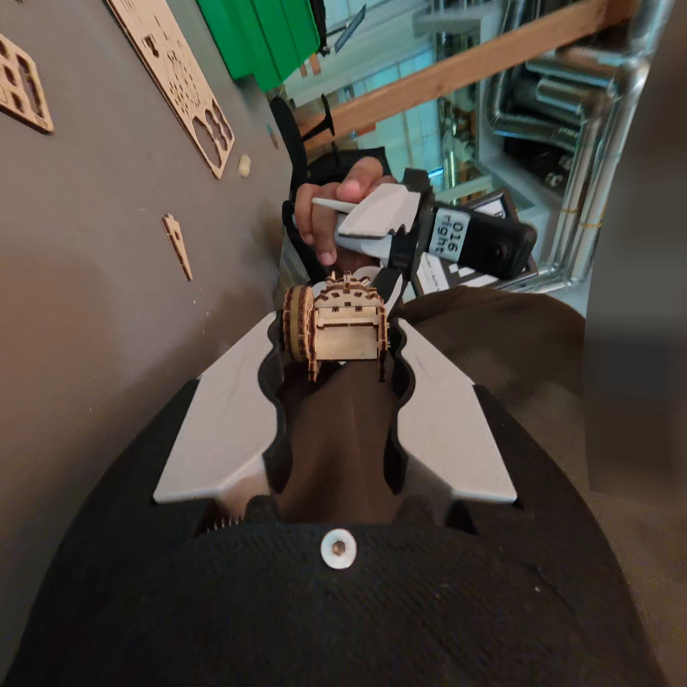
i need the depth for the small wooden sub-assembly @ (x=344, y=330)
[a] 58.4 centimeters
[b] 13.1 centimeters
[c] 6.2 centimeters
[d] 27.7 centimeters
b
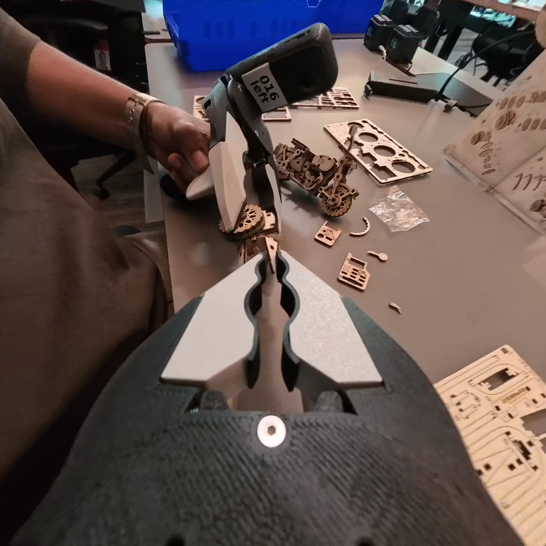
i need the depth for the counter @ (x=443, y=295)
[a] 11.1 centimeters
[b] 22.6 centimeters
b
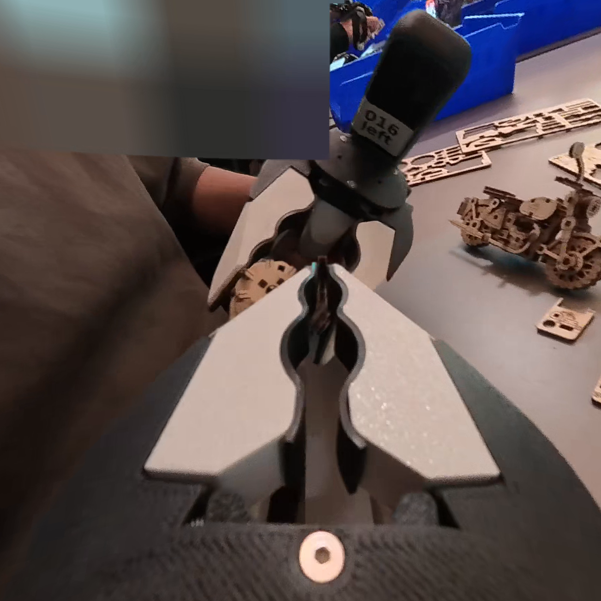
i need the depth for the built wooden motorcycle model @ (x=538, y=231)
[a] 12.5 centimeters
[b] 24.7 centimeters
b
